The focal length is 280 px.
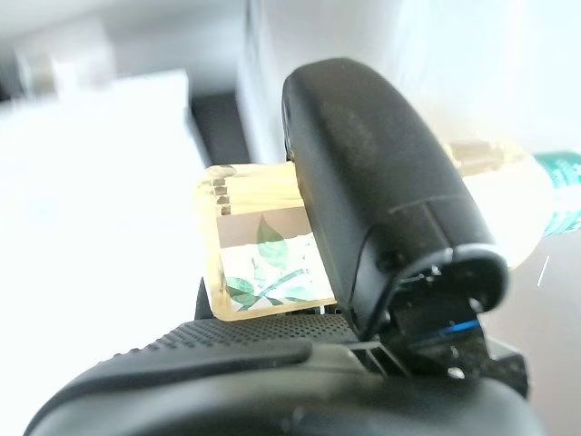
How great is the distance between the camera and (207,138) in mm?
358
